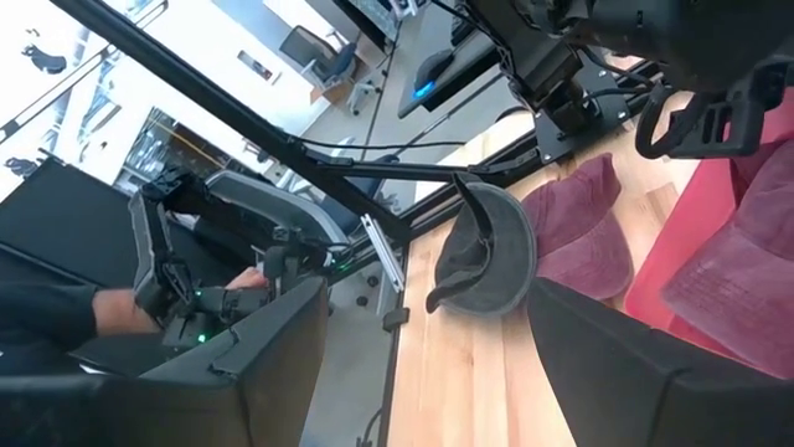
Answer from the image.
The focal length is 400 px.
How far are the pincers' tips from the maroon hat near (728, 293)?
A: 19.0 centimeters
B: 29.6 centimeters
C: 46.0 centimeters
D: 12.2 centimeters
B
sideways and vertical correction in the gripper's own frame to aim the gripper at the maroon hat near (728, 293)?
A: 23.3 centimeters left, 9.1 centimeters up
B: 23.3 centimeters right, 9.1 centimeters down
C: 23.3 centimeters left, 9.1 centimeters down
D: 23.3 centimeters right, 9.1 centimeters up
B
